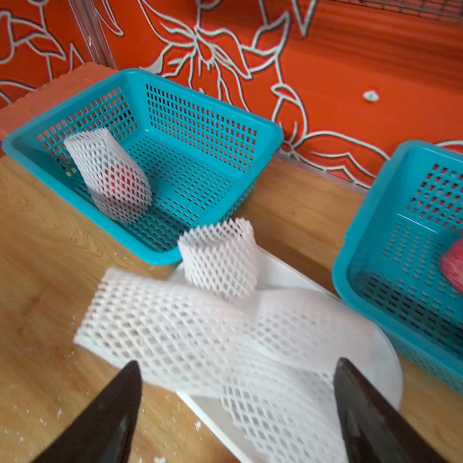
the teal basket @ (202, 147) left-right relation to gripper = left
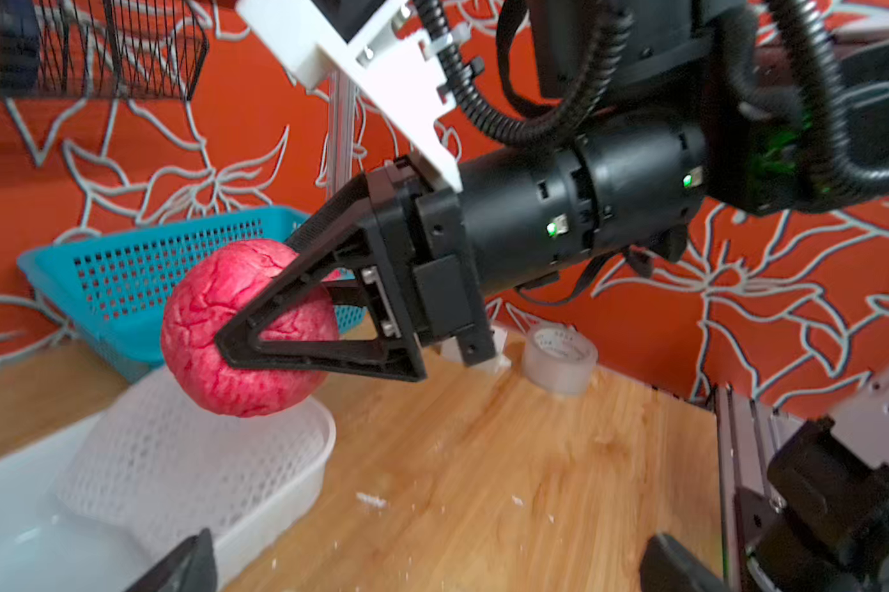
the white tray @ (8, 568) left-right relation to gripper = left
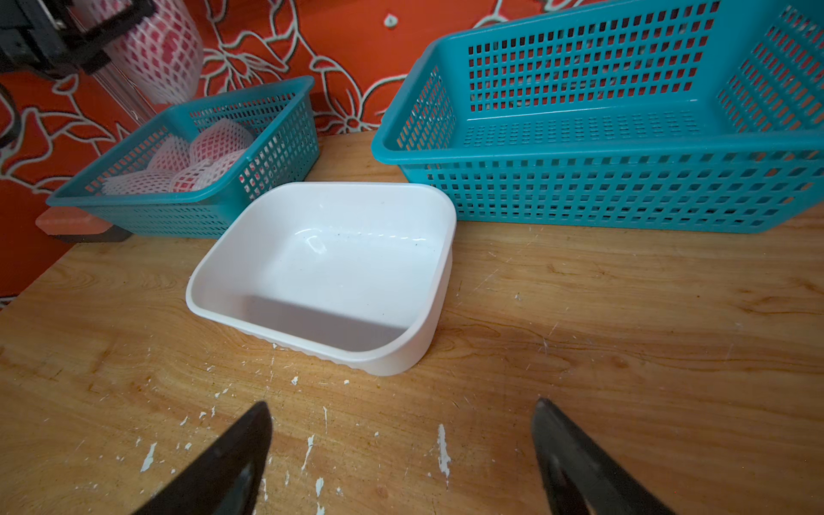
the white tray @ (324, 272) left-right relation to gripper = left
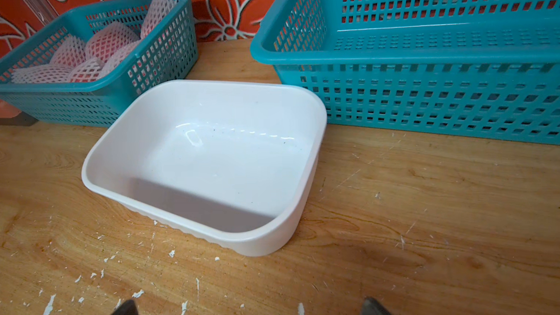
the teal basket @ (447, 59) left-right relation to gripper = right
